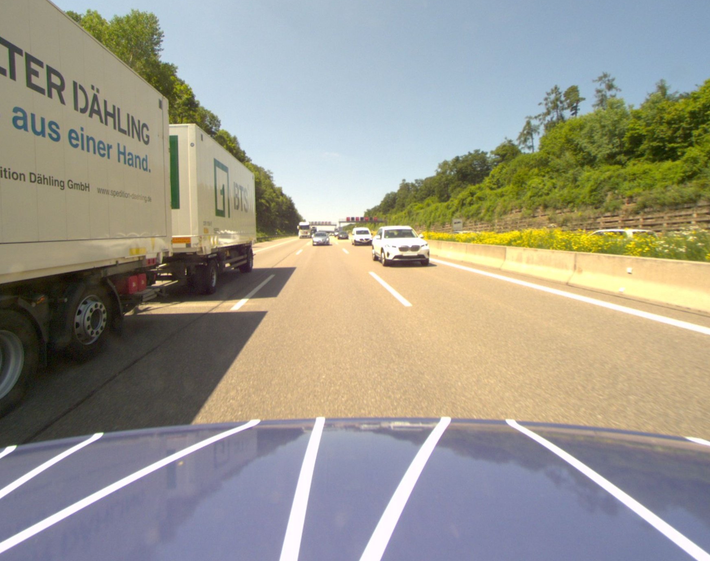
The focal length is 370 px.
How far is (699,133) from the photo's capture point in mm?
35798

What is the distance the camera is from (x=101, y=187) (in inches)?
170

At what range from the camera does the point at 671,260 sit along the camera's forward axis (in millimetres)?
7687

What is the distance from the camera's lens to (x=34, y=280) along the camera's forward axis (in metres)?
3.30

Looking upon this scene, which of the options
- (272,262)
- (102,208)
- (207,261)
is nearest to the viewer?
(102,208)

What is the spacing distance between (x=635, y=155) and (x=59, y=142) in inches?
2176

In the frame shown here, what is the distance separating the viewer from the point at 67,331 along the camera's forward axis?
386 cm

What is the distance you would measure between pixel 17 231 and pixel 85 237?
96cm

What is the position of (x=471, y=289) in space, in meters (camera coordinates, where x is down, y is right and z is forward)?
(0.15, 2.97, 10.18)

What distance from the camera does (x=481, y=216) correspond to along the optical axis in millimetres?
70802

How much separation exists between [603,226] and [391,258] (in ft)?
115

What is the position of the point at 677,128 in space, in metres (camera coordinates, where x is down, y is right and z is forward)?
(-15.35, 31.74, 38.41)

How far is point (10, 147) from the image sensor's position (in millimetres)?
2922

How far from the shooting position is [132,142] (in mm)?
4995

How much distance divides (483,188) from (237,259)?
71701 mm

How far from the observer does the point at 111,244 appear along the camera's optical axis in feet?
15.0

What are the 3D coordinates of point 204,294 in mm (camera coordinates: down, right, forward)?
(308, -3770, 8949)

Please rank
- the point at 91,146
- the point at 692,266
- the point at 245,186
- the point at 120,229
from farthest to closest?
the point at 245,186
the point at 692,266
the point at 120,229
the point at 91,146

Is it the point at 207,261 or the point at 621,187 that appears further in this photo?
the point at 621,187

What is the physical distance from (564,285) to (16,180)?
10739 mm

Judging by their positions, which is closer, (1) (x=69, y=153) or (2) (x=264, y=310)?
(1) (x=69, y=153)

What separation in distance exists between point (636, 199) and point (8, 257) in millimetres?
46253

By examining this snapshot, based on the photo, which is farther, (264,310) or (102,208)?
(264,310)
